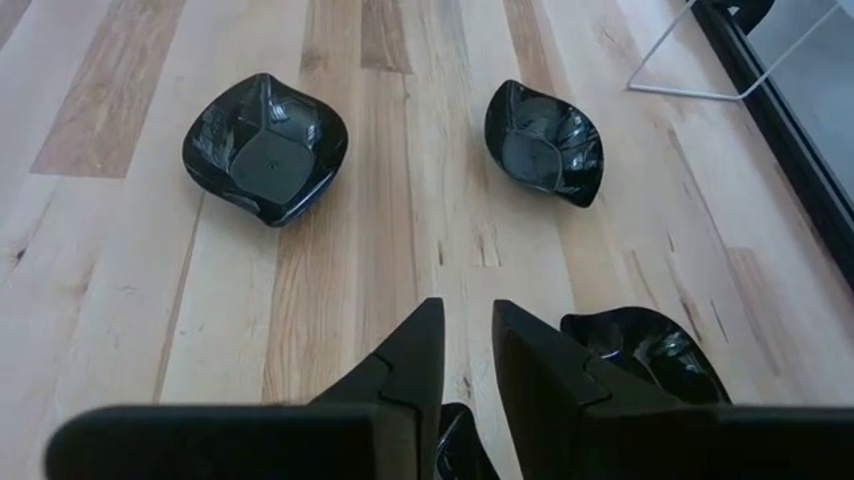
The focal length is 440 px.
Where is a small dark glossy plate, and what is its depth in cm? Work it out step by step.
Location: (264, 142)
Edges: (204, 112), (328, 182)
Apparent size = √((328 − 204)² + (182 − 112)²) = 142 px
Actual size ≈ 8.2 cm
Distance = focal length × actual size ÷ apparent size = 440 × 8.2 ÷ 142 = 25.4 cm
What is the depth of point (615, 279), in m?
0.281
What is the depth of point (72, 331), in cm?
20.3
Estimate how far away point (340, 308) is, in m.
0.235
